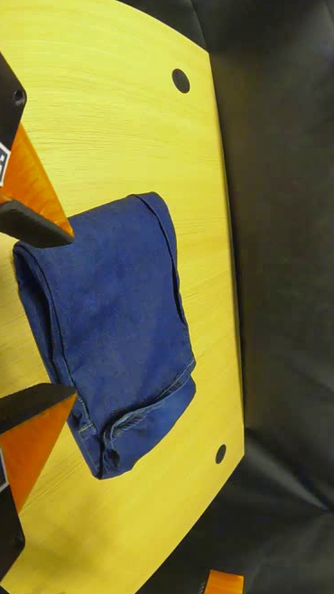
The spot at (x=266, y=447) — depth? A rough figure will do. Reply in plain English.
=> The spot at (x=266, y=447) sits about 61 cm away.
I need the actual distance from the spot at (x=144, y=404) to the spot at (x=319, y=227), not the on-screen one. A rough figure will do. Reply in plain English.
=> Roughly 43 cm in a straight line.
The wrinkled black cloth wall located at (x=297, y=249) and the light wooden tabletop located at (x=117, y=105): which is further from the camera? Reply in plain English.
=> The wrinkled black cloth wall is the farther one.
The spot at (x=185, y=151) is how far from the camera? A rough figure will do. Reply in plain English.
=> 45 cm or so.
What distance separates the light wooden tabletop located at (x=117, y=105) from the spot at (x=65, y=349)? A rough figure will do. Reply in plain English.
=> It's about 32 cm.
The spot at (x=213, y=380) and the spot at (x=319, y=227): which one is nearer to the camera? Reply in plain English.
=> That would be the spot at (x=319, y=227).
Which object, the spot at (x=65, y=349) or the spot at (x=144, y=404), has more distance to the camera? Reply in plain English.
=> It's the spot at (x=144, y=404).
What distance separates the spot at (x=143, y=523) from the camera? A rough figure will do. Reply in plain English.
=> I'd say 41 cm.
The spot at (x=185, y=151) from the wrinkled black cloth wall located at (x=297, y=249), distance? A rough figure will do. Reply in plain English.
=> Approximately 29 cm.
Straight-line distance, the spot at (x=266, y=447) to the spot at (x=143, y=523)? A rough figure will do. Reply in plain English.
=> It's about 40 cm.
